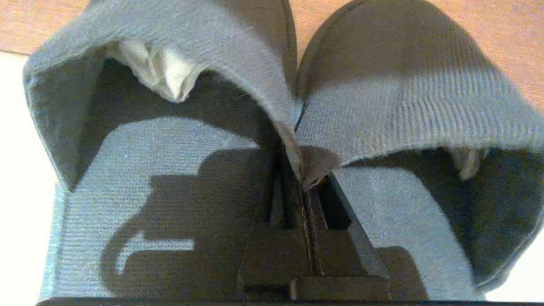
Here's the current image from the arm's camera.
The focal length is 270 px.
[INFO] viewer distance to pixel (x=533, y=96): 20 cm
